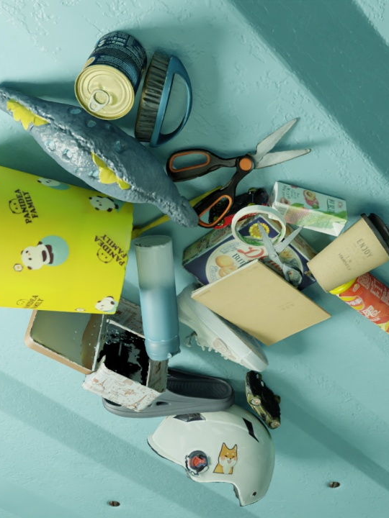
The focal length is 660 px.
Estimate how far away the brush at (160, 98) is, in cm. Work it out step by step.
Edge pixels: (173, 55), (155, 146)
True size across the view: about 13.2 cm
Size in pixels = sqrt((173 - 155)^2 + (146 - 55)^2) = 93 px
Distance from the camera = focal length * true size / size in pixels = 660 * 13.2 / 93 = 93.7 cm
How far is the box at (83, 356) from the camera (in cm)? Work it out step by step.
Edge pixels: (31, 311), (155, 401)
True size across the view: about 27.3 cm
Size in pixels = sqrt((155 - 31)^2 + (401 - 311)^2) = 153 px
Distance from the camera = focal length * true size / size in pixels = 660 * 27.3 / 153 = 117.8 cm
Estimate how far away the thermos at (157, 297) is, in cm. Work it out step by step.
Edge pixels: (152, 235), (164, 360)
True size across the view: about 21.7 cm
Size in pixels = sqrt((164 - 152)^2 + (360 - 235)^2) = 126 px
Distance from the camera = focal length * true size / size in pixels = 660 * 21.7 / 126 = 113.7 cm
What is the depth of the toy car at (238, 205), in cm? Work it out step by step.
Edge pixels: (210, 216), (264, 188)
True size across the view: about 9.8 cm
Size in pixels = sqrt((264 - 210)^2 + (216 - 188)^2) = 61 px
Distance from the camera = focal length * true size / size in pixels = 660 * 9.8 / 61 = 106.0 cm
